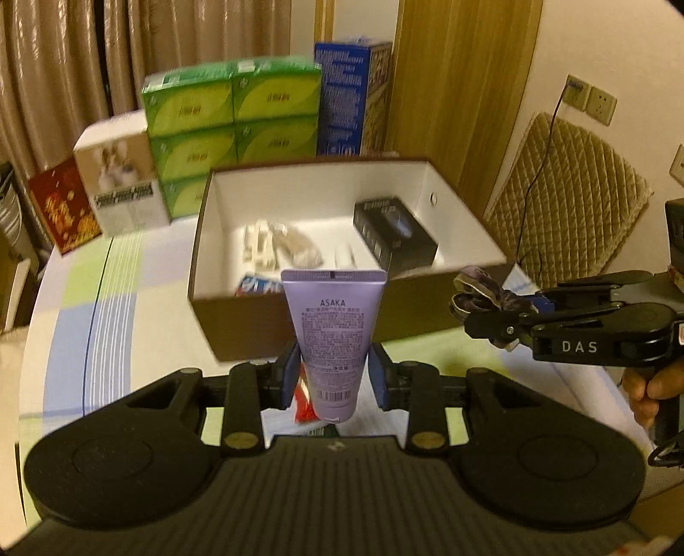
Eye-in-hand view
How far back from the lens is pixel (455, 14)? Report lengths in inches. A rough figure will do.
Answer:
It's about 21 inches away.
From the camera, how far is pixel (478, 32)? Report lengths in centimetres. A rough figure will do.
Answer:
58 centimetres from the camera.
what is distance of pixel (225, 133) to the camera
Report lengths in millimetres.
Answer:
Looks like 438 millimetres.
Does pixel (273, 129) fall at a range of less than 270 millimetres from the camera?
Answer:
No.
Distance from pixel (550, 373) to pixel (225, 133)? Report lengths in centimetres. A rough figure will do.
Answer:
Looks like 59 centimetres.
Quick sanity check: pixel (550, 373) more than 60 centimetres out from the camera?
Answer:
No.
